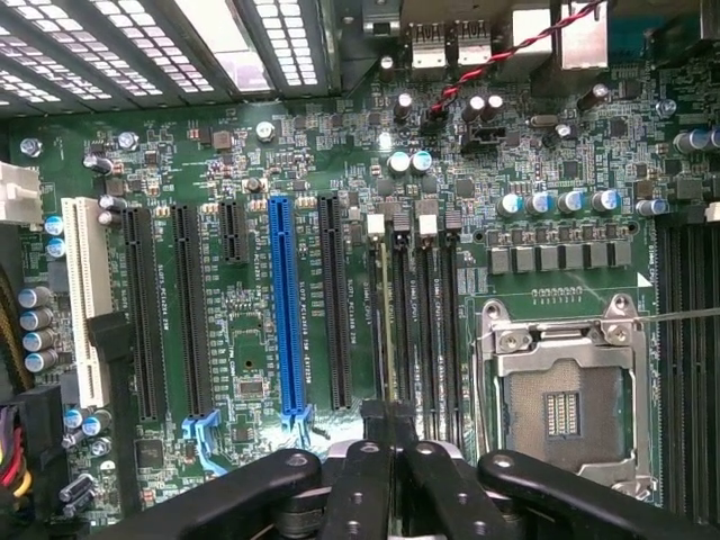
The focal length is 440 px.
Where in the image do you see the metal-framed processor socket, and how far from the camera (in centimeters)? If something is missing from the image, reply 'None'. 563,398, 19.4 cm
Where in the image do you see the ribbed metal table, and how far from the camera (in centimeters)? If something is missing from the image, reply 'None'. None
